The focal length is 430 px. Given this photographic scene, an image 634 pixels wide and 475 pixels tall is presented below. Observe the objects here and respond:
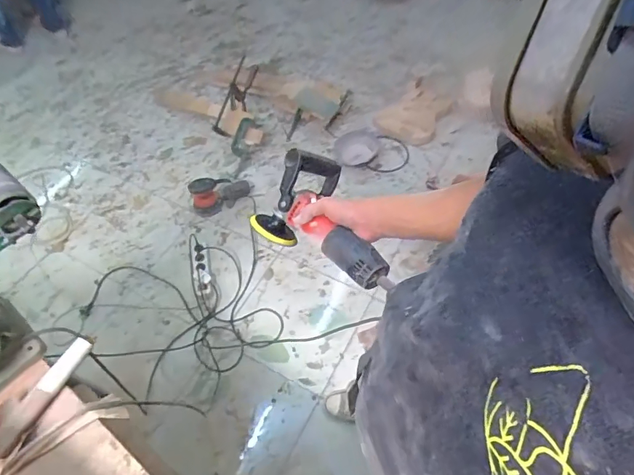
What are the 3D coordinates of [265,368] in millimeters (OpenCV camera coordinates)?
(-168, 423, 1378)

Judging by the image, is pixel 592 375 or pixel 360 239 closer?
pixel 592 375

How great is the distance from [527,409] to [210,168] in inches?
70.65

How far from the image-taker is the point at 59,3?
2.078 metres

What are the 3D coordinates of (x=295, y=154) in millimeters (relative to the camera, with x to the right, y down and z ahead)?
(-34, -133, 681)

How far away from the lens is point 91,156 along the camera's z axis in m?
1.788

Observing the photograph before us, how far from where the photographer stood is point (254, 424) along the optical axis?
4.227ft

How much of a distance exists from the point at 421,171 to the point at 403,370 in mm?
1599

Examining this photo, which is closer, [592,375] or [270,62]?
[592,375]

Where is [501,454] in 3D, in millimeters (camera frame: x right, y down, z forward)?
(105, 124, 244)

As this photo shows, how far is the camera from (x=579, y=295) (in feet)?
0.674

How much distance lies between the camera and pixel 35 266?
1497 mm

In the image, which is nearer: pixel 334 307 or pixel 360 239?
pixel 360 239

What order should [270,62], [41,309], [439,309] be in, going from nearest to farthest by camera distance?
[439,309]
[41,309]
[270,62]

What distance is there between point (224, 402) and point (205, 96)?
4.772 feet

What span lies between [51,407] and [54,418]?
18 mm

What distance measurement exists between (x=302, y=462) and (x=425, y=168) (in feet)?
4.134

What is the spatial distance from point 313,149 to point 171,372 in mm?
1095

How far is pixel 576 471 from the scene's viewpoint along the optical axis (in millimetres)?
192

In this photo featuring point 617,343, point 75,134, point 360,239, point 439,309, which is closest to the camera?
point 617,343

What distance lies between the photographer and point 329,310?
4.880 feet

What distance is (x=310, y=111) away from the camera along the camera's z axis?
1.973 m

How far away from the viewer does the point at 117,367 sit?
141.7 centimetres
